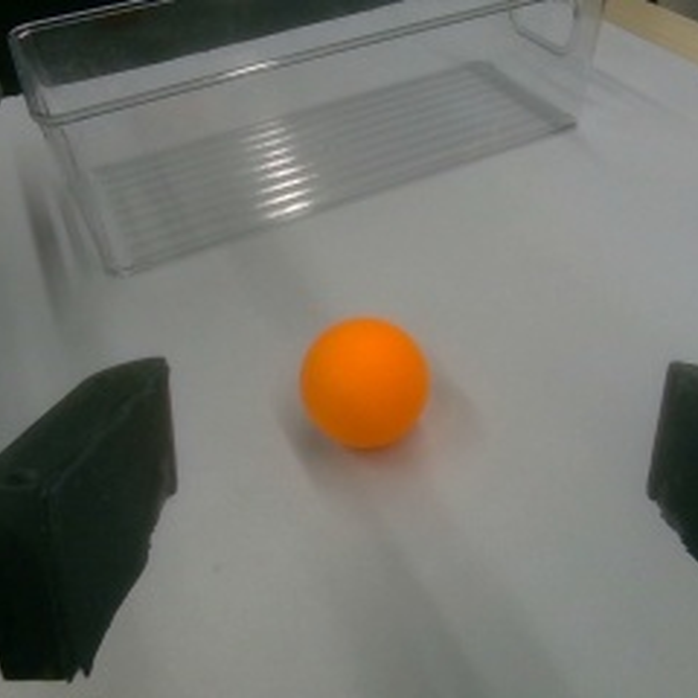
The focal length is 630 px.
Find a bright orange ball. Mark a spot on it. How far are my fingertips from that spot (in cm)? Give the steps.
Where the fingertips would meet: pixel (403, 385), depth ≈ 11.2 cm
Bright orange ball: pixel (364, 364), depth ≈ 18.3 cm
Forward = object depth - fingertip depth = 18.3 - 11.2 = 7.1 cm
Right of the fingertips ≈ -0.6 cm
Down from the fingertips ≈ -0.2 cm
Total distance = sqrt(forward^2 + right^2 + down^2) = sqrt(7.1^2 + (-0.6)^2 + (-0.2)^2) = 7.1 cm
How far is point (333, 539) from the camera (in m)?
0.187
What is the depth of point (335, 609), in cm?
17.3
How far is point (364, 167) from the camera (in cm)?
29.1
